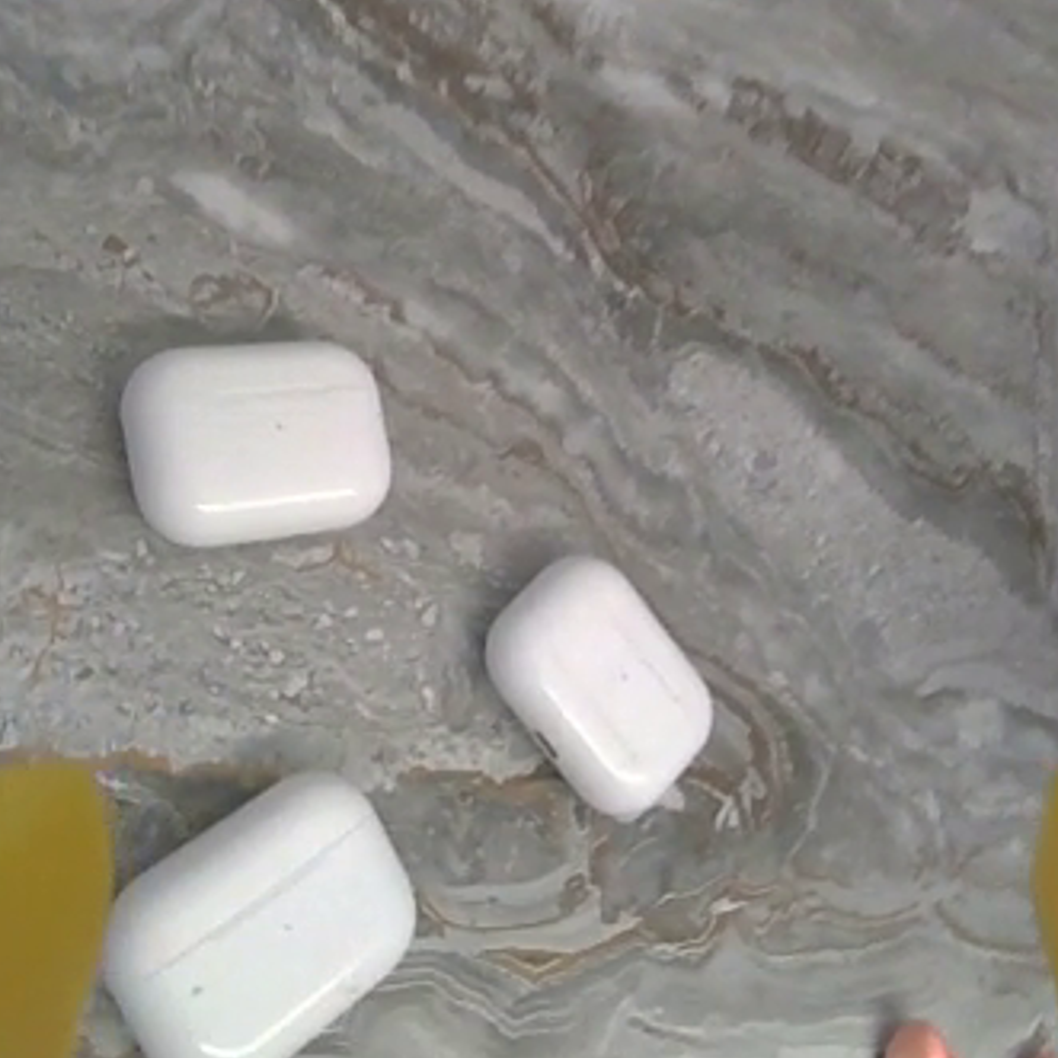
Do you know how wide the white charging case @ (x=241, y=944) is (centimetres)? A rough figure will do. Digits only.
6
Tell me the distance from the viewpoint to the white charging case @ (x=241, y=944). (Unit: centimetres) A rough figure will do. Digits only.
24
